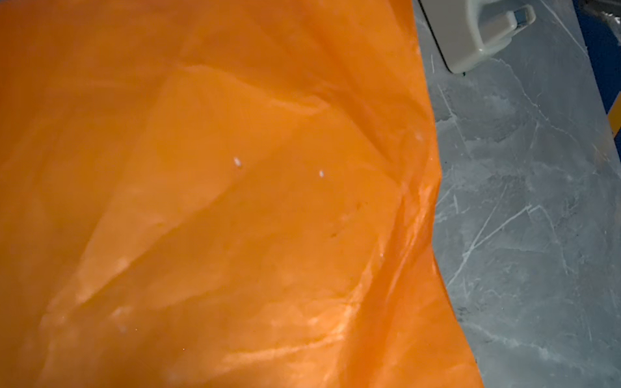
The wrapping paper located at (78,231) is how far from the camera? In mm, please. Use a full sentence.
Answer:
Seen from the camera, the wrapping paper located at (78,231) lies at a depth of 67 millimetres.
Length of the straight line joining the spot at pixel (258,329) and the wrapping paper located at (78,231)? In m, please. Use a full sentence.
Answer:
From the spot at pixel (258,329) to the wrapping paper located at (78,231) it is 0.033 metres.
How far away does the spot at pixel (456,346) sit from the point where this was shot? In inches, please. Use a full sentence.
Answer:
In this image, the depth of the spot at pixel (456,346) is roughly 4.6 inches.
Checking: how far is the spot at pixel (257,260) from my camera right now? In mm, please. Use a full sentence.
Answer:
Looking through the camera, the spot at pixel (257,260) is about 84 millimetres away.
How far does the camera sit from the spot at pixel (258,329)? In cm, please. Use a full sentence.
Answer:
The spot at pixel (258,329) is at a depth of 8.2 centimetres.
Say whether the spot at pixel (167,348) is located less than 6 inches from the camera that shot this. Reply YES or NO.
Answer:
YES
